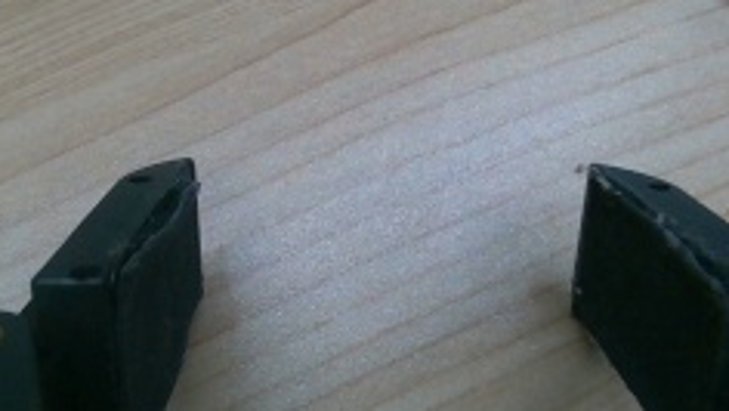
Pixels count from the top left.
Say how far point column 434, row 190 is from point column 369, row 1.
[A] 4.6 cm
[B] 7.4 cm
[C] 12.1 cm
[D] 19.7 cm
A
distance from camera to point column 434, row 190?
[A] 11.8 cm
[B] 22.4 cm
A
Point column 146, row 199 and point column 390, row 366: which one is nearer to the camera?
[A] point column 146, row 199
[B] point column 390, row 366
A
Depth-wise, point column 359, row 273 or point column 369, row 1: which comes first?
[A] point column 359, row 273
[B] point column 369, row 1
A
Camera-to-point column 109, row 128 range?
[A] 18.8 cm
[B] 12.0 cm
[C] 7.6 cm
B
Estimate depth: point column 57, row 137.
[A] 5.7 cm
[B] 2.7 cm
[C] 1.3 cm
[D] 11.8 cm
D
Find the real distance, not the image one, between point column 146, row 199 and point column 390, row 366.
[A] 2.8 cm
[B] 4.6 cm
B
